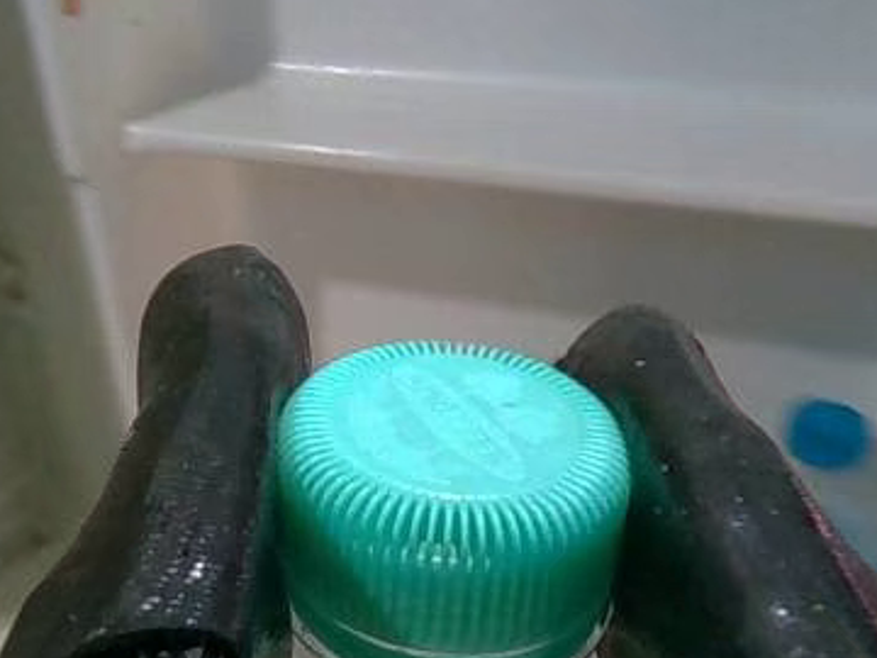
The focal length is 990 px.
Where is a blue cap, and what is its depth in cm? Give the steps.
Pixel: (827, 430)
Opposite edges: (830, 400), (830, 469)
Apparent size = 469 - 400 = 69 px
Actual size ~ 2.5 cm
Depth = focal length * actual size / apparent size = 990 * 2.5 / 69 = 35.9 cm
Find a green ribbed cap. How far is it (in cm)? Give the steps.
Pixel: (454, 478)
Opposite edges: (283, 520), (622, 520)
Apparent size = 622 - 283 = 339 px
Actual size ~ 2.5 cm
Depth = focal length * actual size / apparent size = 990 * 2.5 / 339 = 7.3 cm
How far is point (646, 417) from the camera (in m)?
0.079
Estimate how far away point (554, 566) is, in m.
0.070
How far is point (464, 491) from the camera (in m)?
0.070
